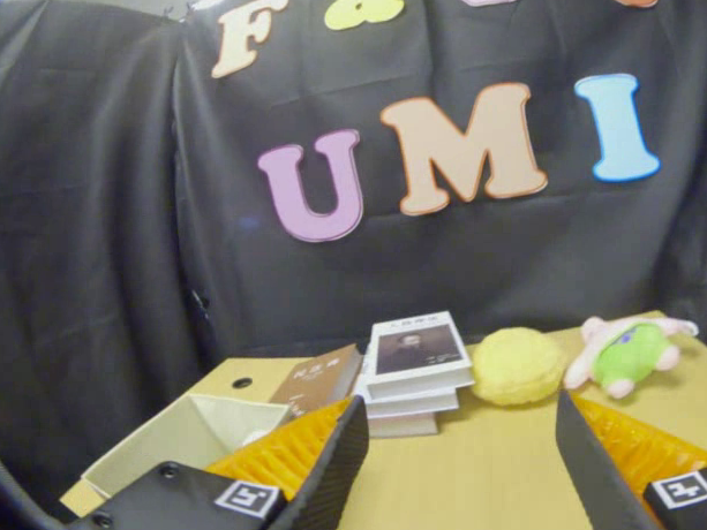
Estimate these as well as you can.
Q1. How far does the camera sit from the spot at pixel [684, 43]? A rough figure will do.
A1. Estimated at 53 cm.

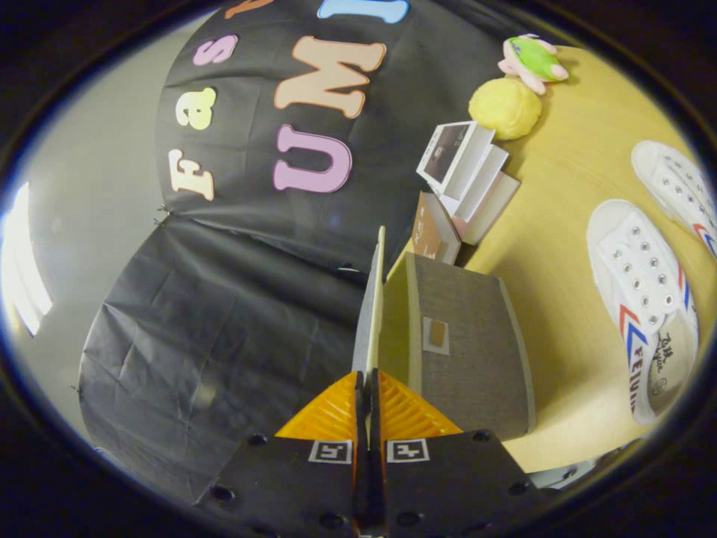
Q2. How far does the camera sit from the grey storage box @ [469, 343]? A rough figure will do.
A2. Estimated at 22 cm.

